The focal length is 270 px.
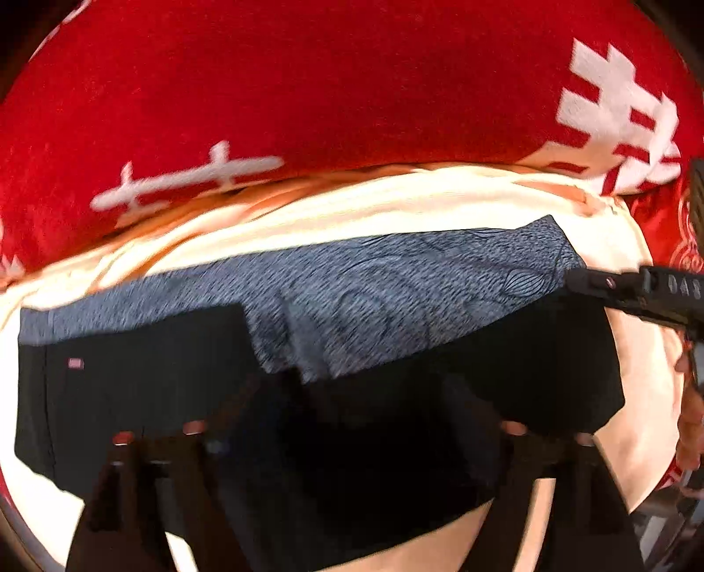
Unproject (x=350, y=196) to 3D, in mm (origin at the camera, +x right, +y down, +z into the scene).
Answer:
(-3, -76, 189)

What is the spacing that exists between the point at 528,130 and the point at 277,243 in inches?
8.31

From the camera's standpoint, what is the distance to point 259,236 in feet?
0.60

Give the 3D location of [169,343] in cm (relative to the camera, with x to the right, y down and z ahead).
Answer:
(-11.4, 2.6, 13.9)

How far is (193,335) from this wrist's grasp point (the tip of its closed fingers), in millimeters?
96

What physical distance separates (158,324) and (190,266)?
4.4 centimetres

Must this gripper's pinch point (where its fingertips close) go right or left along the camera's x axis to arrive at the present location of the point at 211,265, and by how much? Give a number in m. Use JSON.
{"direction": "left", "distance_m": 0.091}

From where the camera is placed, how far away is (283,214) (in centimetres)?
18.5

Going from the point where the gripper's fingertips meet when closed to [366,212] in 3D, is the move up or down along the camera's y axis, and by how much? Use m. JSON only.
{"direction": "up", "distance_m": 0.099}

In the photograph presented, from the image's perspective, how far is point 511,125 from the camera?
0.474 feet

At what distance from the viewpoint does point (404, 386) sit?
0.417 feet

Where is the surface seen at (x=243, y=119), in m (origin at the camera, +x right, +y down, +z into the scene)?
(-0.061, -0.099, 0.116)

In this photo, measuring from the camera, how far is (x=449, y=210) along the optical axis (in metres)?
0.19

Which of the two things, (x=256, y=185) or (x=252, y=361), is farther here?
(x=256, y=185)

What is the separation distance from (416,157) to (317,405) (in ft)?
0.58

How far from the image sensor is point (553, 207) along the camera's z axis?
0.679ft

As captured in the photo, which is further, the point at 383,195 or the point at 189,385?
the point at 383,195

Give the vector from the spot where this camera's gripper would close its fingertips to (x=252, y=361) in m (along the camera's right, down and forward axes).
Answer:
(-0.054, -0.003, 0.006)

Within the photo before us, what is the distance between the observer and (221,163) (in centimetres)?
13.3

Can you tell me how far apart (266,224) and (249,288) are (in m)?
0.06

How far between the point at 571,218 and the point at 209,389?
1.161ft

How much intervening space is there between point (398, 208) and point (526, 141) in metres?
0.12

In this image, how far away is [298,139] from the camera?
5.39 inches

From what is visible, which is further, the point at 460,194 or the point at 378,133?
the point at 460,194

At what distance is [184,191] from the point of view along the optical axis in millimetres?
140
